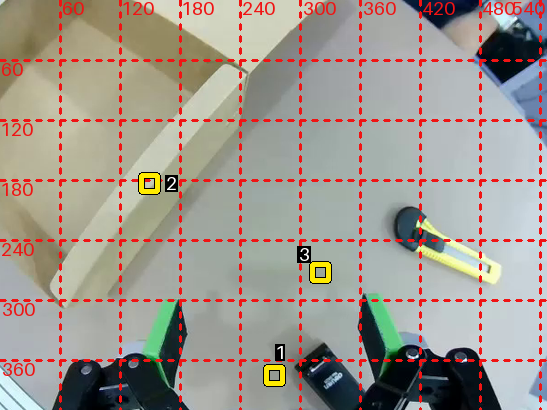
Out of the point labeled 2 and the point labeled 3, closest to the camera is the point labeled 2.
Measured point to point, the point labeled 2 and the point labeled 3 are 0.159 meters apart.
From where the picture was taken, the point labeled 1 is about 0.248 meters away.
